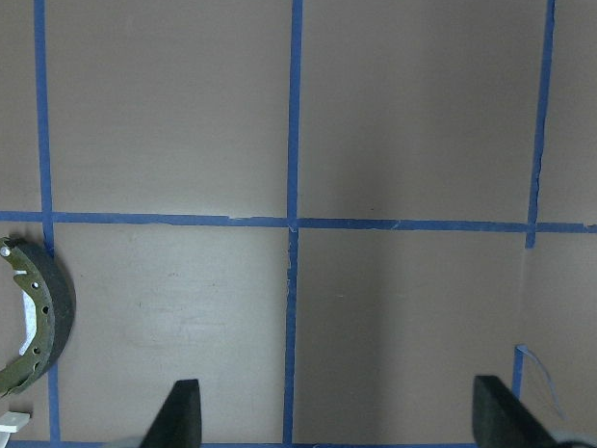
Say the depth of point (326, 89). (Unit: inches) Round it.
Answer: roughly 17 inches
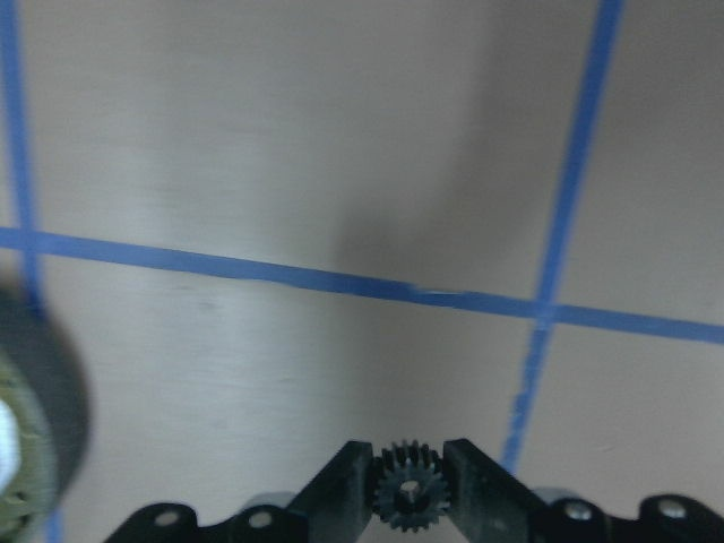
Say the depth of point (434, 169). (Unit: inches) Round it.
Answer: roughly 9 inches
